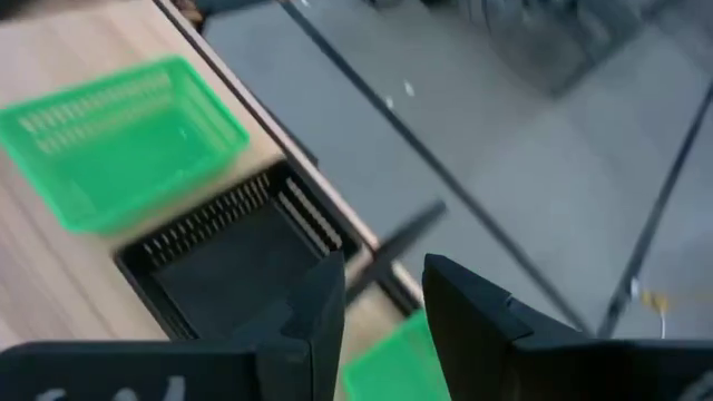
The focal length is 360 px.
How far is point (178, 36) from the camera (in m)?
0.413
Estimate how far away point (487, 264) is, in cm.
141.5
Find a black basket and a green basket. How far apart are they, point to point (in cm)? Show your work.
Black basket: pixel (221, 261), depth: about 32.9 cm
Green basket: pixel (115, 144), depth: about 34.3 cm
Gap in the image plane: about 15.4 cm
Depth gap = 34.3 - 32.9 = 1.4 cm
Straight-line distance = sqrt(gap in the image plane^2 + depth gap^2) = sqrt(15.4^2 + 1.4^2) = 15.5 cm
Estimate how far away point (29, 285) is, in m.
0.307
